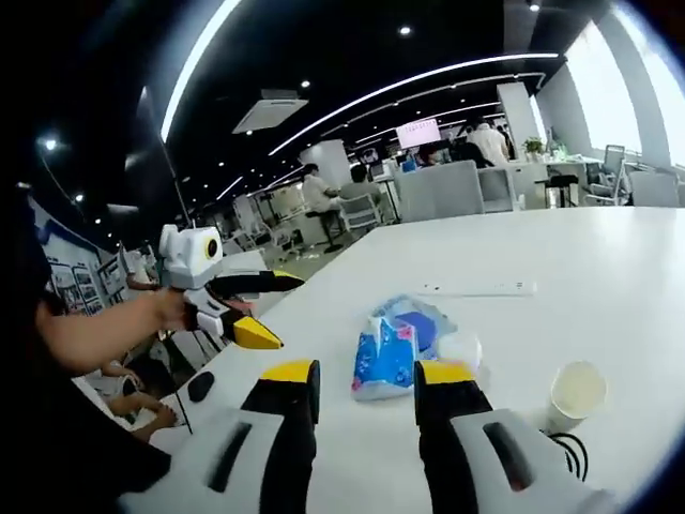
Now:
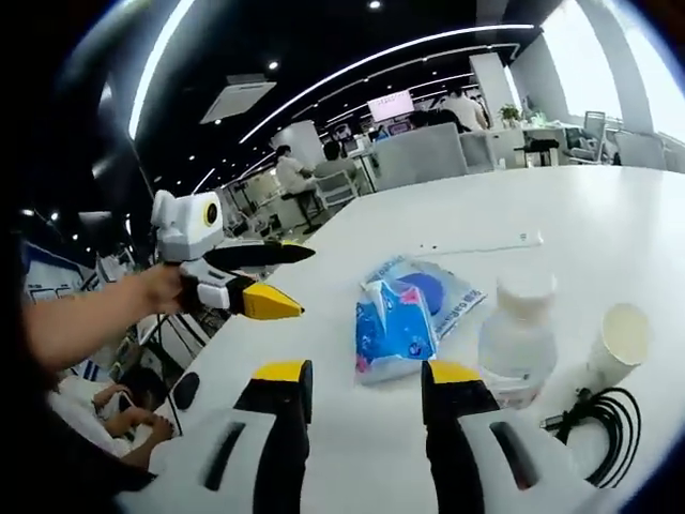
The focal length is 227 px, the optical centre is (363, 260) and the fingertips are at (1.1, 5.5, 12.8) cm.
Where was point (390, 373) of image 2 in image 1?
[379, 394]
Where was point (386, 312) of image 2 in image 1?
[382, 344]
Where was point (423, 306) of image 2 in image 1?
[414, 343]
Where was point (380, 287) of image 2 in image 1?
[380, 323]
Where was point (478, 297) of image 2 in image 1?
[462, 340]
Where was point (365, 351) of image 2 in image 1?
[361, 374]
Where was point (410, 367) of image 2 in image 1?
[396, 391]
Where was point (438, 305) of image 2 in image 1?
[428, 342]
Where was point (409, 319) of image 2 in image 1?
[400, 352]
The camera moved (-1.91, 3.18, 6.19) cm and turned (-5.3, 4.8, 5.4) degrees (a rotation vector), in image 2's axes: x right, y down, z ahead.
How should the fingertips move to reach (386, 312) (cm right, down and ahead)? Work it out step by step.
In image 1: (382, 344)
Lens distortion: too large to triangulate
Depth ≈ 30.4 cm
Right of the camera ≈ 3.2 cm
Down from the camera ≈ 7.1 cm
Offset = (right, down, depth) - fingertips = (3.2, 7.1, 30.4) - (1.1, 5.5, 12.8) = (2.1, 1.6, 17.6) cm
Between the fingers? no
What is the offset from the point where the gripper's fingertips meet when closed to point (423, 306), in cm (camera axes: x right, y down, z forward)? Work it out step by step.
In image 1: (414, 343)
Lens distortion: too large to triangulate
Depth ≈ 30.8 cm
Right of the camera ≈ 8.4 cm
Down from the camera ≈ 6.5 cm
Offset = (right, down, depth) - fingertips = (8.4, 6.5, 30.8) - (1.1, 5.5, 12.8) = (7.3, 1.0, 18.0) cm
Between the fingers? no
